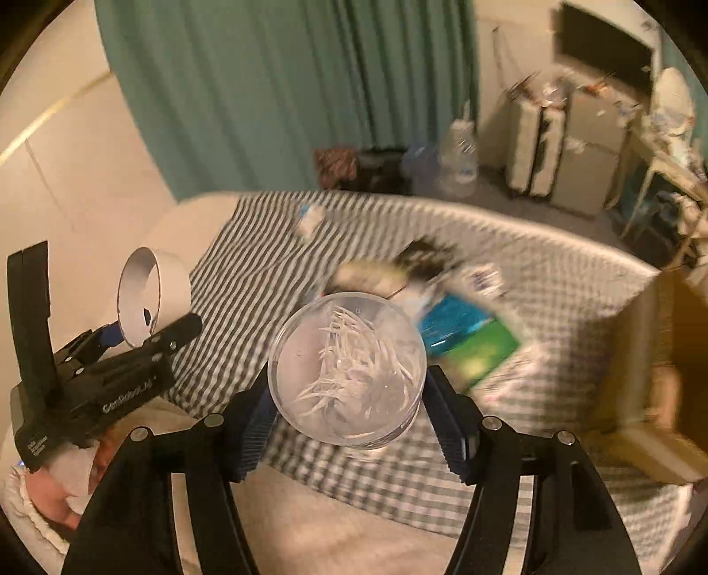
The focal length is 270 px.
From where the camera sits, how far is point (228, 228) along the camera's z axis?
0.58 meters

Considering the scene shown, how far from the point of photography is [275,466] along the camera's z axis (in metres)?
0.29

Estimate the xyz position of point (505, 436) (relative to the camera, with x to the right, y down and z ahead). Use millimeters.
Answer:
(46, 43, 66)

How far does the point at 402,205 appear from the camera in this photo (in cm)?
49.4

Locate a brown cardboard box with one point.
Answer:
(649, 375)

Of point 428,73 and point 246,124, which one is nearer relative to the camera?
point 246,124

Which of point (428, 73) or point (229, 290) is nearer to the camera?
point (229, 290)

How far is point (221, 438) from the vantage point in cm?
6.9

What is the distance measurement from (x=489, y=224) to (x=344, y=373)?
17.97 inches

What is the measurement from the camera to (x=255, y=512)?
0.25 meters

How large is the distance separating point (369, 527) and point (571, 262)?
1.617ft

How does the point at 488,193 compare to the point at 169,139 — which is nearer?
the point at 169,139

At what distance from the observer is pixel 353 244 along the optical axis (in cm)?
47.2

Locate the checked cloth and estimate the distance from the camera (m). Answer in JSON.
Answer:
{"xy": [247, 274], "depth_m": 0.494}

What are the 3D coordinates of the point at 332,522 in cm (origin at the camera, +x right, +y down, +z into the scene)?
(-2.5, 26.3, 23.8)

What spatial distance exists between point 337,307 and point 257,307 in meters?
0.36

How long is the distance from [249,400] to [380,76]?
83.37 inches

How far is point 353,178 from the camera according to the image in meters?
1.63

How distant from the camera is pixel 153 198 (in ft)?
2.22
